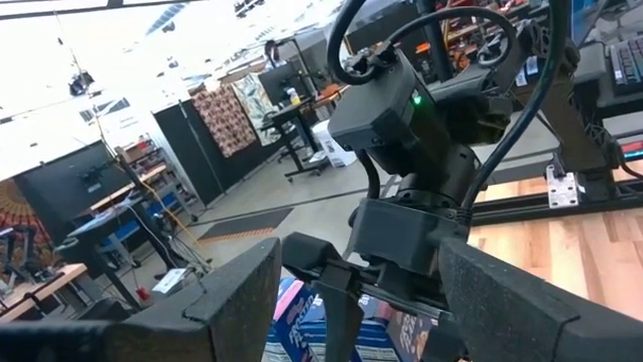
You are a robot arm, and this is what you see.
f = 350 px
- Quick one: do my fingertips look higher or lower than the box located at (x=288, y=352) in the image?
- higher
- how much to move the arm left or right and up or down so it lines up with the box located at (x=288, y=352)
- 52 mm to the left, then 209 mm down
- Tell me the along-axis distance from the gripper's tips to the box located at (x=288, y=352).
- about 167 mm
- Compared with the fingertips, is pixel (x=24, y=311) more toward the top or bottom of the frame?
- bottom
